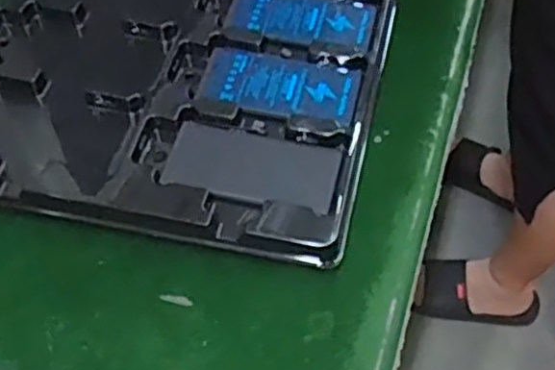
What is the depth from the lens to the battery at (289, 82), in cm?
41.2
